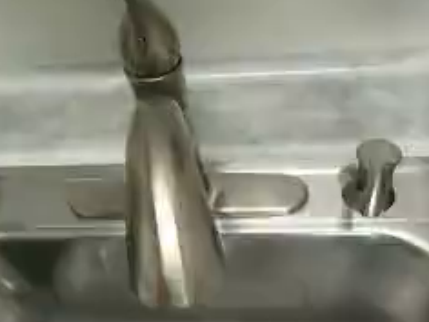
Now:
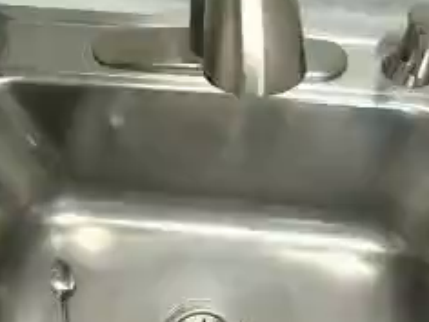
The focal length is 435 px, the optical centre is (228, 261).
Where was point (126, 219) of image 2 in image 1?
out of view
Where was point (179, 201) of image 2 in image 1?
out of view
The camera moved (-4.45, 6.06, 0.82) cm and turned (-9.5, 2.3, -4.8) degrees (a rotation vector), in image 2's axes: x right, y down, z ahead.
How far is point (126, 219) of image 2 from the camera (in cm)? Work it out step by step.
Match in image 1: out of view, so can't triangulate
Depth by eye ≈ 58.9 cm
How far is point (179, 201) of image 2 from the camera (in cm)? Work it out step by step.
Match in image 1: out of view, so can't triangulate
Depth by eye ≈ 57.7 cm
